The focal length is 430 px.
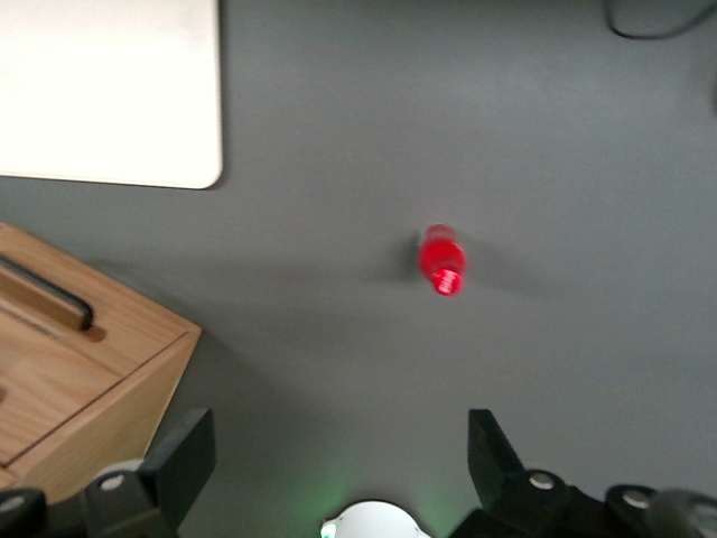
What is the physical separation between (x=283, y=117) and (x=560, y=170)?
0.37 m

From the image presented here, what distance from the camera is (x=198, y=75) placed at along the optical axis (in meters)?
0.56

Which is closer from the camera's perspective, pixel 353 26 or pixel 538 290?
pixel 353 26

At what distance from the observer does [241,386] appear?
684 millimetres

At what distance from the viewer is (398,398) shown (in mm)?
662

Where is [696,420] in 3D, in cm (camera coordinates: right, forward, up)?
(48.5, 62.4, -22.1)

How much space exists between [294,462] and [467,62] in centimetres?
65.2

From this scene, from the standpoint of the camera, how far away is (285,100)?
56.3cm

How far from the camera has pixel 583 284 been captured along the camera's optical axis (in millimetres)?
588

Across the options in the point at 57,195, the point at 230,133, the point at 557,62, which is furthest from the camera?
the point at 57,195

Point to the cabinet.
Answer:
[78, 370]

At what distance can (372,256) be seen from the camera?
60.7 cm

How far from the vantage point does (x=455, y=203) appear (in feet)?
1.89

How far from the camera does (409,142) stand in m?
0.56

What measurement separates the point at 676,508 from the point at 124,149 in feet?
2.24

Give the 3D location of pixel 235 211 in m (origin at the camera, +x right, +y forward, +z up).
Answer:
(-0.181, 0.609, 0.082)

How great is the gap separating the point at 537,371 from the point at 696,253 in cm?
25.9

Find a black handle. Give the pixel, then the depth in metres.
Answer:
[53,288], 0.527 metres

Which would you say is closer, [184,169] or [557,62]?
[557,62]
